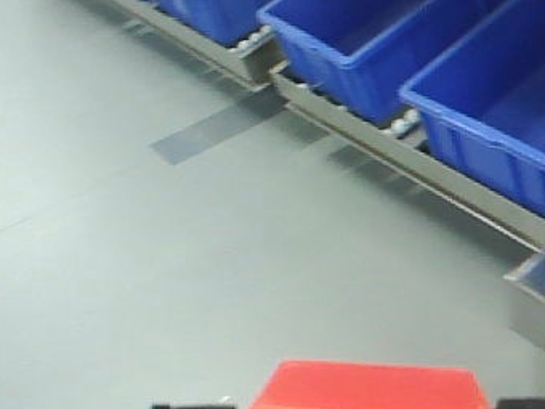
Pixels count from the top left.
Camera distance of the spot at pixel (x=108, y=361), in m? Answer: Roughly 1.45 m.
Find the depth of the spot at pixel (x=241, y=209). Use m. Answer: Roughly 1.71 m.
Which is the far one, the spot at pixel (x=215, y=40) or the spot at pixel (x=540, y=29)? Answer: The spot at pixel (x=215, y=40).
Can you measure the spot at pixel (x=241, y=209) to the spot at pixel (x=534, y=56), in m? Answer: Roughly 0.67 m.
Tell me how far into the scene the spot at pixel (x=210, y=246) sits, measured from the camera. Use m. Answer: Roughly 1.64 m.
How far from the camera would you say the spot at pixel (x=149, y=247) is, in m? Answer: Roughly 1.67 m.
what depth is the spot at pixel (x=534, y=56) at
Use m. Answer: Roughly 1.42 m.
